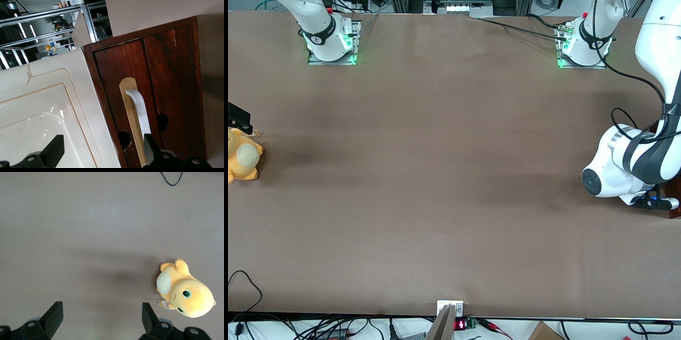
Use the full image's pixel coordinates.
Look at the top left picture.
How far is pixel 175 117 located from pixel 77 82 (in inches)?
7.99

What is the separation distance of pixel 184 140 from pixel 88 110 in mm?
222

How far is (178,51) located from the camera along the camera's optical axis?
240mm

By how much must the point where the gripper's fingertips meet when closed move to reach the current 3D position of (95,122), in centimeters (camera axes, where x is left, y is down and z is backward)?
(1.5, 0.7, -5.7)

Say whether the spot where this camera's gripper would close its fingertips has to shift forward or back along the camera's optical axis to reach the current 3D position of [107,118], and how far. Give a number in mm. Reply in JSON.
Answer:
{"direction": "forward", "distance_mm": 60}

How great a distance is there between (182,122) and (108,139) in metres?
0.16

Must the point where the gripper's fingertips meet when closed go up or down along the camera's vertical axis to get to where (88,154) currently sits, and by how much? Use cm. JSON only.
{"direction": "down", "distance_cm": 6.4}

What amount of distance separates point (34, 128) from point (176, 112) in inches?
9.91

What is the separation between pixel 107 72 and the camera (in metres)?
0.21

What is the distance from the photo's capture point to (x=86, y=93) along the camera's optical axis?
205mm

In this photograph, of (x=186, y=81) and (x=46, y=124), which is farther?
(x=186, y=81)

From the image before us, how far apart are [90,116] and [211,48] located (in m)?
0.24

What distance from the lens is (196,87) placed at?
0.27m

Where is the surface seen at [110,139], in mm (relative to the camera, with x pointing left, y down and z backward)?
(5, 94, -236)

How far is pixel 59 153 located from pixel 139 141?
16.1 centimetres

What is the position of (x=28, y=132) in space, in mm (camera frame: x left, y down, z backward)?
(121, 66, -193)

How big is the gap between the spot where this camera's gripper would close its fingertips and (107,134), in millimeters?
75

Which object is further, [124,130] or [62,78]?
[124,130]

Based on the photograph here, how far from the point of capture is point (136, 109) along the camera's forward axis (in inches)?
8.01

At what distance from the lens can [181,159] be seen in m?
0.30

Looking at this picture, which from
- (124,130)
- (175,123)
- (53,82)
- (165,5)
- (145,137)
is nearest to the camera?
(145,137)

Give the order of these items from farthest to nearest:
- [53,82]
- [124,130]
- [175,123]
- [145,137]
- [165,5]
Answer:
[165,5], [175,123], [124,130], [53,82], [145,137]

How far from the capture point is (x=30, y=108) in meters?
0.19

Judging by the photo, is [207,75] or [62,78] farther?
[207,75]

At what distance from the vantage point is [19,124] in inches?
7.39

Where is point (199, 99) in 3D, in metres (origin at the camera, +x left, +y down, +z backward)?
(-0.182, 0.028, -0.282)

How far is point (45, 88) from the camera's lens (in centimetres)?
18.7
